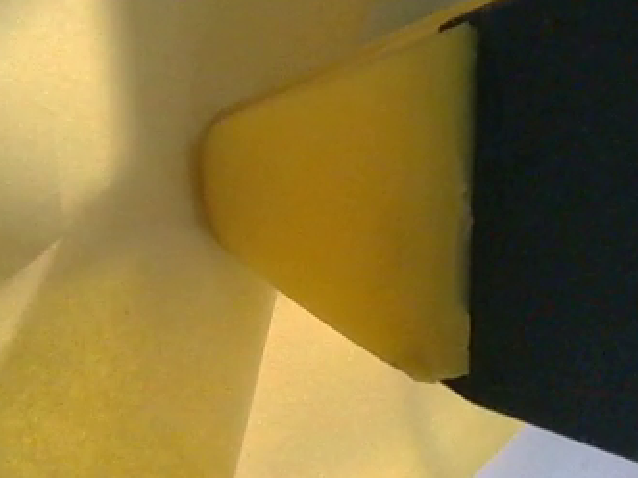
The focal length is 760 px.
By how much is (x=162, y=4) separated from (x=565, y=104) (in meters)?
0.050

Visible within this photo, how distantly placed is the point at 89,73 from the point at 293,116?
0.024m

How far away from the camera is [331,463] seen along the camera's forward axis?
0.375ft

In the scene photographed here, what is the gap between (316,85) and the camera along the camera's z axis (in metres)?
0.077

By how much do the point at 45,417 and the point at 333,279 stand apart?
0.036 metres

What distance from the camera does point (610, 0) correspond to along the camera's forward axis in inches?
2.45

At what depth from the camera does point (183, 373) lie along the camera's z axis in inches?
3.76

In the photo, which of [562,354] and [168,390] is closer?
[562,354]

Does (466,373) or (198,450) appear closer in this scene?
(466,373)

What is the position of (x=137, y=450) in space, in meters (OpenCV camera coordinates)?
(-0.022, 0.026, 0.092)

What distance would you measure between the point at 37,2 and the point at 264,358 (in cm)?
5.3

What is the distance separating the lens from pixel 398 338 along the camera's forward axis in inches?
2.91

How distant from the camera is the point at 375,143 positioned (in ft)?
0.234

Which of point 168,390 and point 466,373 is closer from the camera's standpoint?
point 466,373

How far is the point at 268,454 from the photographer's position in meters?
0.105

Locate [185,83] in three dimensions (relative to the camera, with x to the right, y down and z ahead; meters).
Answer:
(-0.016, -0.019, 0.094)

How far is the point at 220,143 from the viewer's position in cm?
9.1

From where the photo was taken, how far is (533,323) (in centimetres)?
7.0

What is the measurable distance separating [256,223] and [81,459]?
0.035 m

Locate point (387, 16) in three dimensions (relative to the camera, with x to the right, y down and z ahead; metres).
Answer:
(0.010, -0.033, 0.117)
